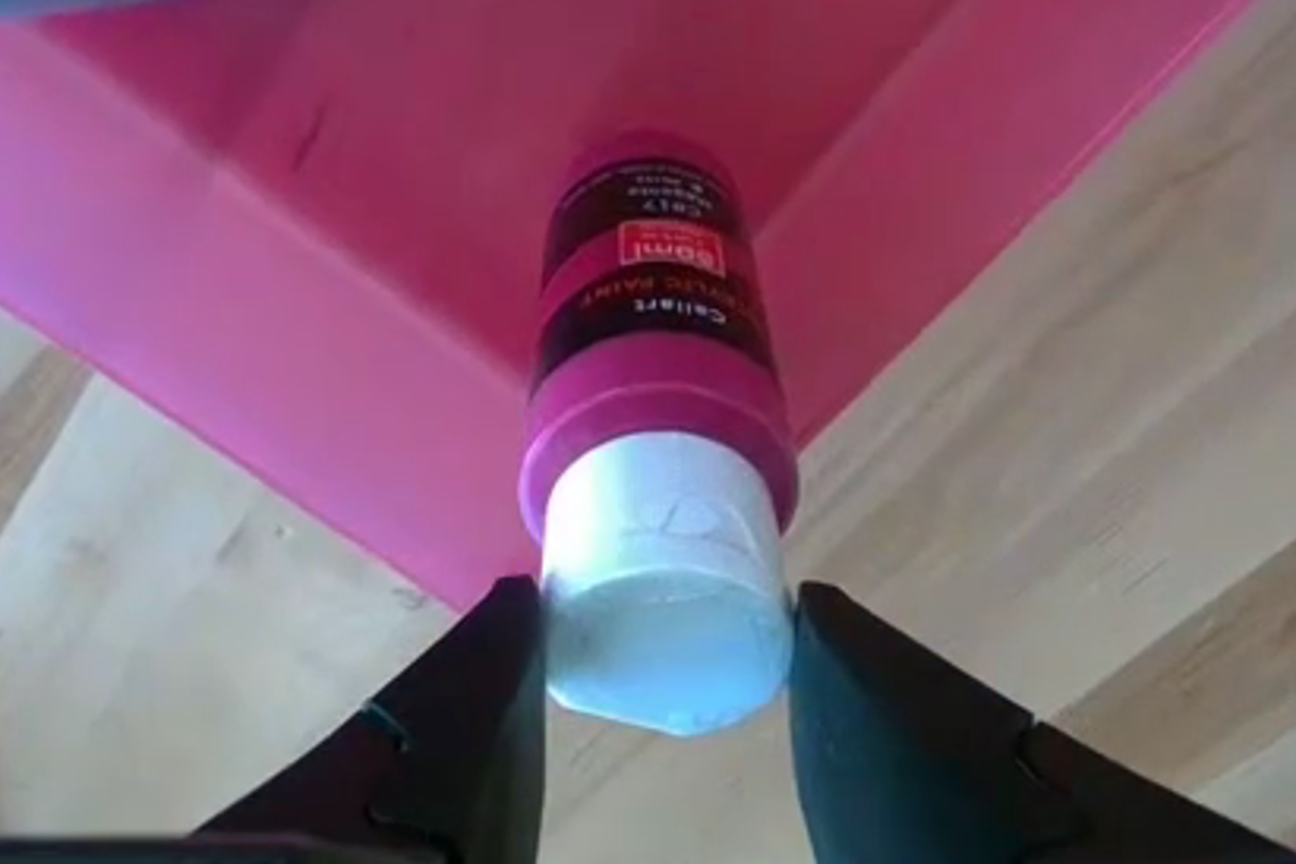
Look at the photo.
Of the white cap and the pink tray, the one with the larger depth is the pink tray.
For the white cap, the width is 0.024 meters.
